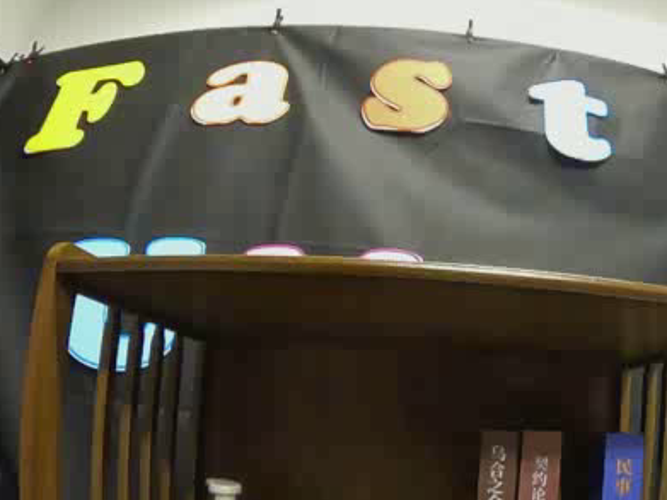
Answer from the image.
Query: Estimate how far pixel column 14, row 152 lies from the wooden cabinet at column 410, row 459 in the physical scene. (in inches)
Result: around 59.3 inches
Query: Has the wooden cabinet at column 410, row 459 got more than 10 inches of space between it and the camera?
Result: yep
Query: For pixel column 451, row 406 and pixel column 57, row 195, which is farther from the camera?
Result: pixel column 57, row 195
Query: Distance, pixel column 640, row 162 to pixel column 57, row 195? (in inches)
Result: around 60.9 inches
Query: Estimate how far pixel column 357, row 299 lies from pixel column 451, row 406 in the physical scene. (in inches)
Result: around 11.8 inches
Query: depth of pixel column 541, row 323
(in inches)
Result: around 18.2 inches
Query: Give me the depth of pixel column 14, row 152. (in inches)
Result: around 57.5 inches
